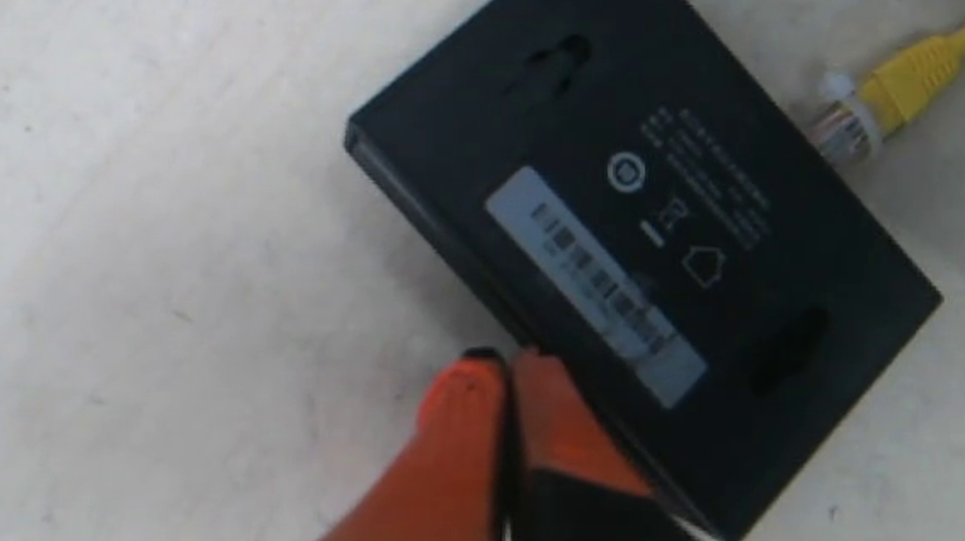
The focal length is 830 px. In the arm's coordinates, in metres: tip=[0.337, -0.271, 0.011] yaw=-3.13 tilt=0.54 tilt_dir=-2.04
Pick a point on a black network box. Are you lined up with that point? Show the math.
Black network box: pixel (584, 152)
Where the gripper would land: (471, 387)
Offset right in the picture ≈ 0.011 m
Offset up in the picture ≈ 0.038 m
Picture right, in the arm's axes = (cos(yaw), sin(yaw)) = (cos(-3.13), sin(-3.13)) = (-1.000, -0.012)
Picture up, in the arm's axes = (-sin(yaw), cos(yaw)) = (0.012, -1.000)
Move = offset right * picture right + offset up * picture up = 0.011 * (-1.000, -0.012) + 0.038 * (0.012, -1.000) = (-0.011, -0.038) m
New position = tip + move = (0.337, -0.271) + (-0.011, -0.038) = (0.326, -0.309) m
Distance to move = sqrt((-0.011)^2 + (-0.038)^2) = 0.040 m
Lined up (within 0.02 m)? 0.040 >= 0.02, so no
